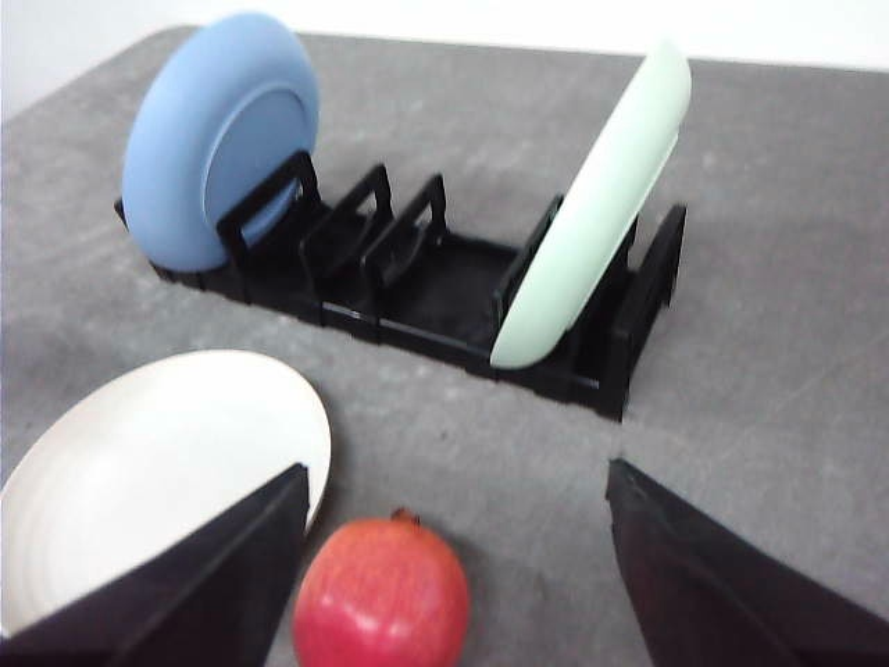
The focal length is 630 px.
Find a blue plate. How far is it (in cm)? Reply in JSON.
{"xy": [229, 104], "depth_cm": 40.4}
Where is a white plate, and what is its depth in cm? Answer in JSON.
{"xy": [628, 156], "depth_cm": 26.6}
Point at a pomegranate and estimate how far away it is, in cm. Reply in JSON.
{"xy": [384, 591], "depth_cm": 25.5}
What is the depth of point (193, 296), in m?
0.51
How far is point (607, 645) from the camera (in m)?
0.30
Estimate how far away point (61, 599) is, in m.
0.35
